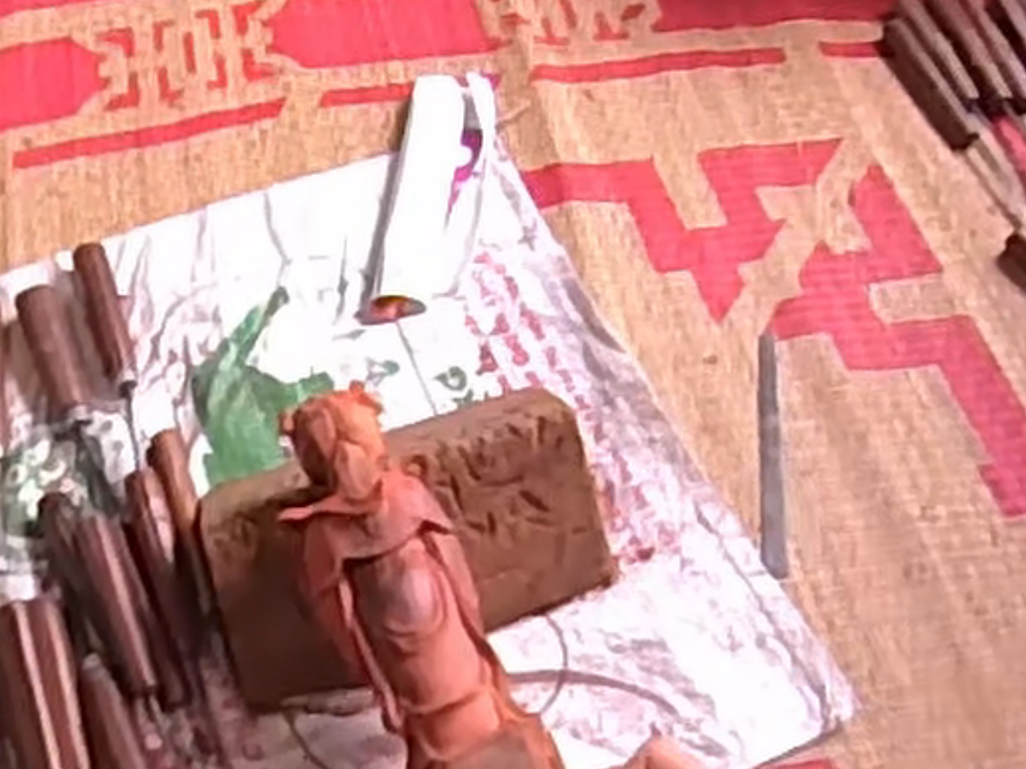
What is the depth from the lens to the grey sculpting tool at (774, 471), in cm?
84.3
